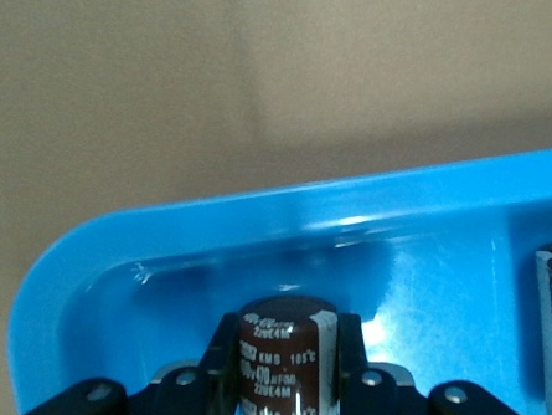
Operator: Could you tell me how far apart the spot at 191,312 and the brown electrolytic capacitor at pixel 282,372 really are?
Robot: Approximately 0.040 m.
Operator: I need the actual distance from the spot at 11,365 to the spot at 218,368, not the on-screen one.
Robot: About 0.052 m.
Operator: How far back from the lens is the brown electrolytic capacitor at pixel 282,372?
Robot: Roughly 0.136 m from the viewpoint.
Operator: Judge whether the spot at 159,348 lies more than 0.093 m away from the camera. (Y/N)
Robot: Y.
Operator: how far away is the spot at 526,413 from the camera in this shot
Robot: Roughly 0.171 m from the viewpoint.
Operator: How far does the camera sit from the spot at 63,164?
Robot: About 0.156 m.
